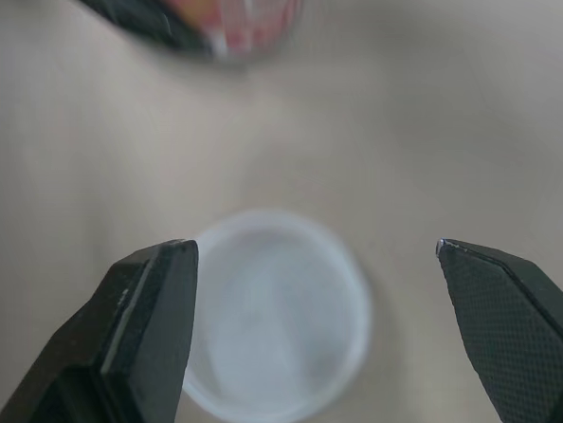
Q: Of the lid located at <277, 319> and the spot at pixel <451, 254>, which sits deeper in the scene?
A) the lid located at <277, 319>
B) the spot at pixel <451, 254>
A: A
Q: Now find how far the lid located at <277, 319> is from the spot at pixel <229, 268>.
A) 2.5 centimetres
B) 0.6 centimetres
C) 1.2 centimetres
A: A
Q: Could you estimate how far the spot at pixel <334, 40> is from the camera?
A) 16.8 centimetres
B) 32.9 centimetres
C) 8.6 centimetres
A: A
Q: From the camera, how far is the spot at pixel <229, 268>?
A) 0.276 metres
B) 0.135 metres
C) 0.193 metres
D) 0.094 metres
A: B
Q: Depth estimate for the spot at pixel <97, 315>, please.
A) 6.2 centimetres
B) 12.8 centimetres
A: A
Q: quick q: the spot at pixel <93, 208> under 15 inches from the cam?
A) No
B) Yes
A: B
